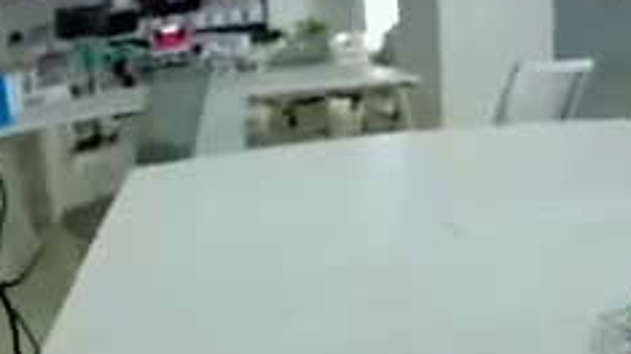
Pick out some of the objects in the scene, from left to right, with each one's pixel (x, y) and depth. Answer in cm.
- green potted plant: [307, 41]; 405.3 cm
- white chair: [535, 92]; 132.9 cm

